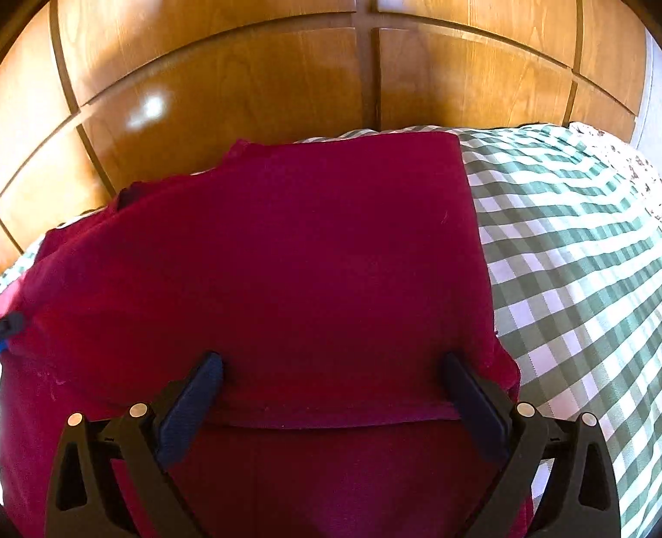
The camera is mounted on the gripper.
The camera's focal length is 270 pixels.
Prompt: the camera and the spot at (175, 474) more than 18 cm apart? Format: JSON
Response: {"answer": false}

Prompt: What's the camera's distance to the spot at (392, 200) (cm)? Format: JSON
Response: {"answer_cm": 13.1}

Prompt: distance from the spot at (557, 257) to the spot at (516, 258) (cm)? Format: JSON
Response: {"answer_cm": 4.1}

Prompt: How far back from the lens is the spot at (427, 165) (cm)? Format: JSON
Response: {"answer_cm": 13.8}

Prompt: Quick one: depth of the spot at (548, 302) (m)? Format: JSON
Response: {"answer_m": 0.112}

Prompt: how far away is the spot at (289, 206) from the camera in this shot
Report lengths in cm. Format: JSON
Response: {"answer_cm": 13.6}

